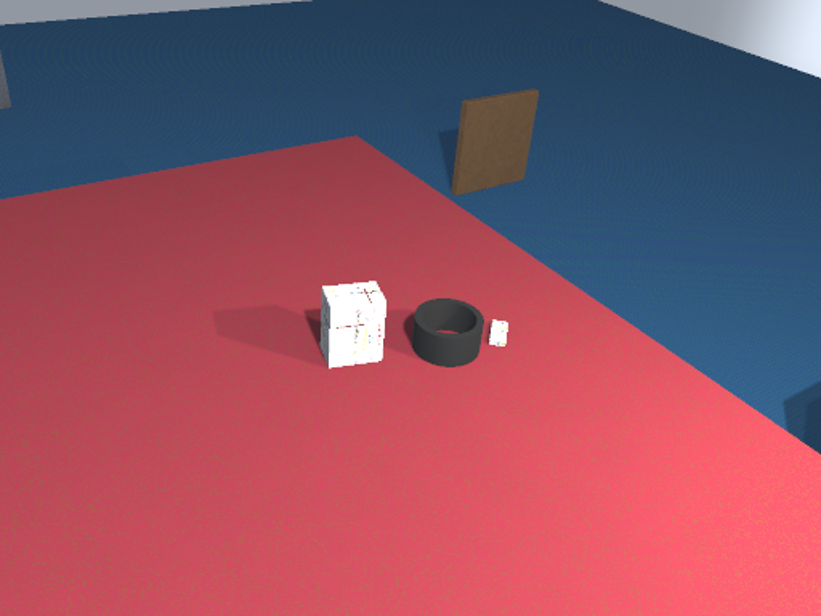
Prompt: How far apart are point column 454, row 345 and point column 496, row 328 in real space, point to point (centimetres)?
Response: 11.2cm

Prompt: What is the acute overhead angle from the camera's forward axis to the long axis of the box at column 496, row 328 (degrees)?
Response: 6°

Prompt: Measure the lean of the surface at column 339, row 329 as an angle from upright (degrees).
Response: 0°

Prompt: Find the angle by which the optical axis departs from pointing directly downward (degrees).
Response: 56°

